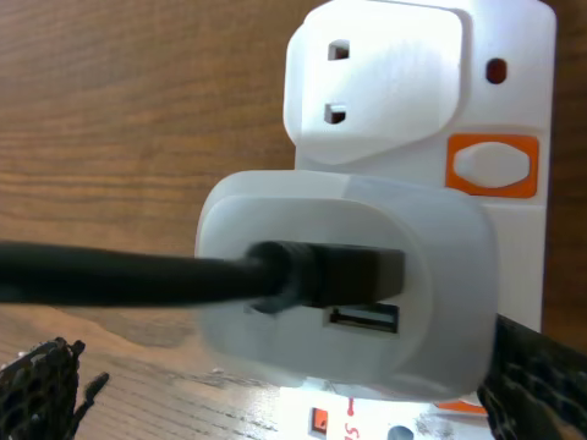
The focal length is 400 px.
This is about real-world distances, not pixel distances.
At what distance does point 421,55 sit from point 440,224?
0.052m

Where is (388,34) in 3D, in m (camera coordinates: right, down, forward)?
(0.025, -0.050, 0.108)

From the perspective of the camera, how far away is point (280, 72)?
0.154 metres

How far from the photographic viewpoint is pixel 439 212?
3.06 inches

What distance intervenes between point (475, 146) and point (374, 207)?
1.67 inches

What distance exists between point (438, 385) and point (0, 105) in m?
0.272

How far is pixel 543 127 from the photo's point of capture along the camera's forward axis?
102 millimetres

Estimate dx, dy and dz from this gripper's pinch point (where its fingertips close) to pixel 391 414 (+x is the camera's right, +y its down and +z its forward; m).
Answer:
(0.034, 0.017, 0.012)

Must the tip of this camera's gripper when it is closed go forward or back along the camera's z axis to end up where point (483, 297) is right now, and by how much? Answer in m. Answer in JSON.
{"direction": "back", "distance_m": 0.019}

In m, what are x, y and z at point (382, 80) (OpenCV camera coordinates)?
(0.023, -0.037, 0.108)

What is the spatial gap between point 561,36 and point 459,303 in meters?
0.094

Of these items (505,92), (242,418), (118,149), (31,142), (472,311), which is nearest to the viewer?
(472,311)

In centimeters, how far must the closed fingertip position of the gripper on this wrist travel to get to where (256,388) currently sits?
6.5

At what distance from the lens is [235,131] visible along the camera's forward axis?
0.528 ft

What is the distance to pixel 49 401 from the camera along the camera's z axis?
8.2cm

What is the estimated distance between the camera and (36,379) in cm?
7.7

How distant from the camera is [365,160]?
0.110 meters

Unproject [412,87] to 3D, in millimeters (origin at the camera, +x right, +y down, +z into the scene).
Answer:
(31, -34, 105)

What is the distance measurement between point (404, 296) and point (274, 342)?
2.9cm

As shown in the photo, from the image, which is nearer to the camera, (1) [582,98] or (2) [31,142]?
(1) [582,98]

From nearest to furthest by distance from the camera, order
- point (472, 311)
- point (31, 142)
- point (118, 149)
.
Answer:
point (472, 311) → point (118, 149) → point (31, 142)

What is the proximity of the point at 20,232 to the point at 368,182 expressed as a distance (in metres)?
0.214

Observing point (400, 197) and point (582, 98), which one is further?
point (582, 98)

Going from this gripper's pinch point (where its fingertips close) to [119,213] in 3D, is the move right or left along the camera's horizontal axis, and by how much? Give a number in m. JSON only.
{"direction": "left", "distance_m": 0.075}

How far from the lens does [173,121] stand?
0.174 meters

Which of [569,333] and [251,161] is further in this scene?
[251,161]

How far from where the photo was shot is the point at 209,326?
0.093 m
